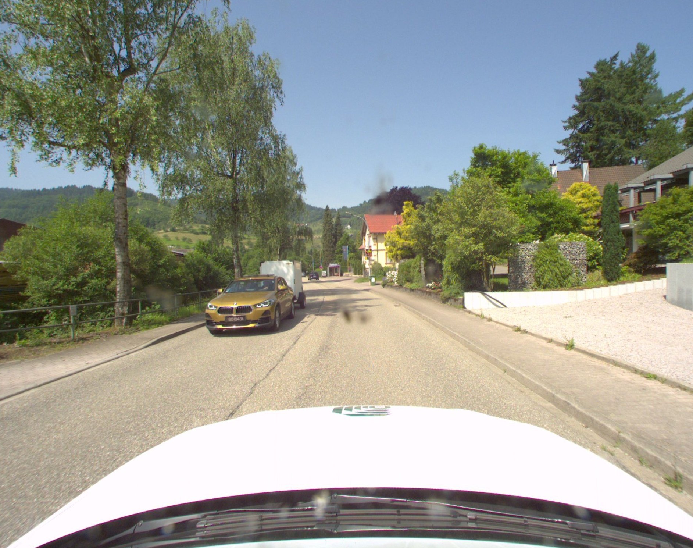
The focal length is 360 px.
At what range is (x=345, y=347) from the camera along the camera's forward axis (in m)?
7.27

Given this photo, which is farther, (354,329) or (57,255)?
(57,255)

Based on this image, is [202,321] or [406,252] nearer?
[202,321]

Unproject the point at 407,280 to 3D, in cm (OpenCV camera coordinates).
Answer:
(399, 40, 2310)

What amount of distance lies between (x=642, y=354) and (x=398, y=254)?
71.5 ft

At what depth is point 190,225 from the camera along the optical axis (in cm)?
1969

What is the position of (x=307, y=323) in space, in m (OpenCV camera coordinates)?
(-1.17, 1.48, 10.87)

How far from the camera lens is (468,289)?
13415 mm

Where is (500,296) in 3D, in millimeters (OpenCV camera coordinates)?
(5110, 752, 11661)

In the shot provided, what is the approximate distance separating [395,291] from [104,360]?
19.5m

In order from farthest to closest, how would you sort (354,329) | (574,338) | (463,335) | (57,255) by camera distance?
(57,255) > (354,329) > (463,335) > (574,338)

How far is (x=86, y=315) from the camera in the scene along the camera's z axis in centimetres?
1971

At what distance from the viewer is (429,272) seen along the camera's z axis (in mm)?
18984

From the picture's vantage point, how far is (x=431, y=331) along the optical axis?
29.6ft

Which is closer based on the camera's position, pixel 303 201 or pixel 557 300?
pixel 557 300

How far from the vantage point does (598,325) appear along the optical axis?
761 cm

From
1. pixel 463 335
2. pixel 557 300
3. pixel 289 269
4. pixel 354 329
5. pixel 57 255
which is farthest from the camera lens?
pixel 57 255

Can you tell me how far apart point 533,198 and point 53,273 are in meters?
25.8

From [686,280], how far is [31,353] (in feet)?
49.6

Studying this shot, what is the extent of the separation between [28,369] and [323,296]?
17.1 meters

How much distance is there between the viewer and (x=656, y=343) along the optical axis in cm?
588

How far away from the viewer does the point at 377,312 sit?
13.6m

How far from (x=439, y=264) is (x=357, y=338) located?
10519 mm
